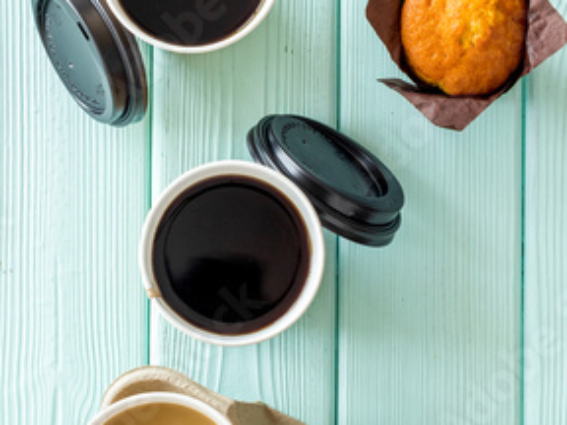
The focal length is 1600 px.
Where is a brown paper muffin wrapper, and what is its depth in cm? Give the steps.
Position in the image: (390, 36)
Opposite edges: (367, 16), (564, 44)
Span in pixels = √((564 - 367)² + (44 - 16)²) = 199 px
Real span ≈ 10.3 cm
Depth = focal length × real span / span in pixels = 1600 × 10.3 / 199 = 82.8 cm
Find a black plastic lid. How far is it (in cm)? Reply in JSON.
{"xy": [89, 44], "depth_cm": 81.2}
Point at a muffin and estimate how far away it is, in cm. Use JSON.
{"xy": [463, 28], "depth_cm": 81.3}
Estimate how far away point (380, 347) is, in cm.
87.3
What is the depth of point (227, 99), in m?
0.87
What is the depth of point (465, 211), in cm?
87.2
